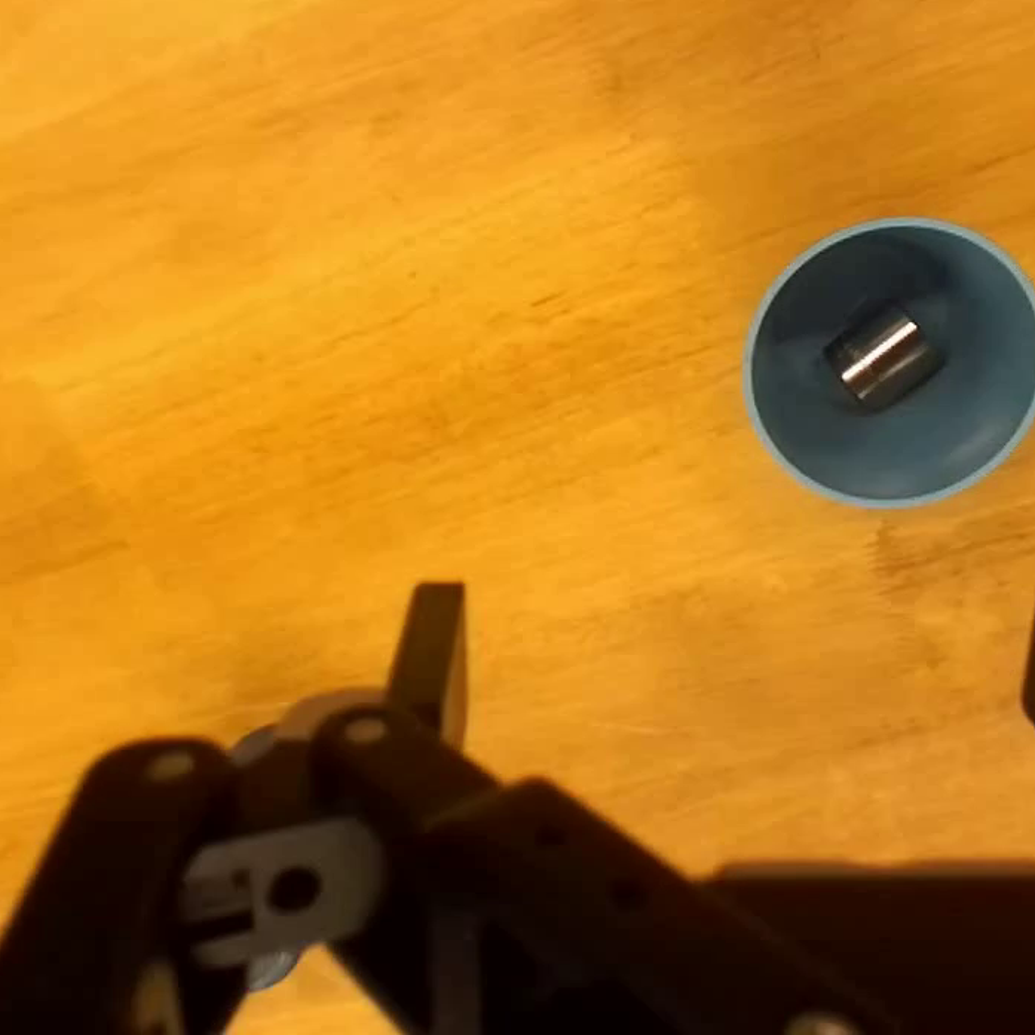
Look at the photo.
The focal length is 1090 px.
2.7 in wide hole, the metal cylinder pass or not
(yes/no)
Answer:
yes
